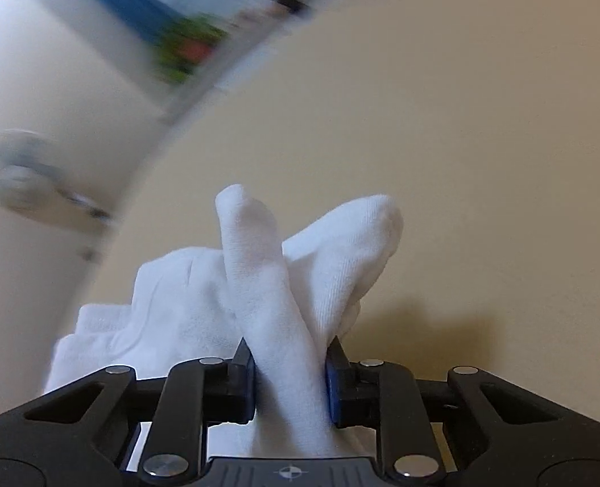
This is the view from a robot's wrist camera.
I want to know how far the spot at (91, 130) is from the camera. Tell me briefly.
From where the picture was taken, the spot at (91, 130) is about 1944 millimetres away.

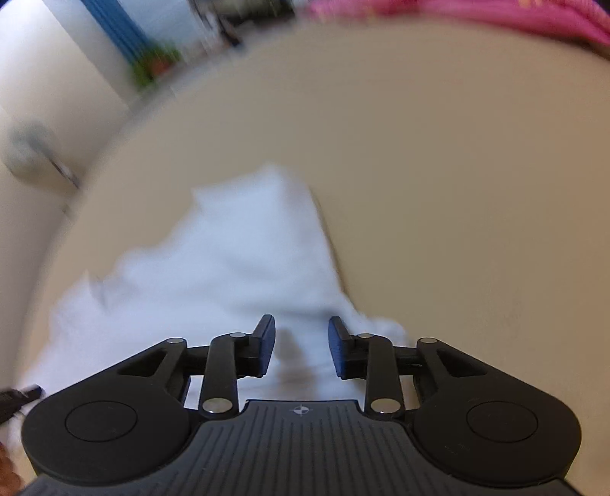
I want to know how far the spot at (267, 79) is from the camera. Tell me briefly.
From where the picture was taken, the spot at (267, 79) is about 543 millimetres away.

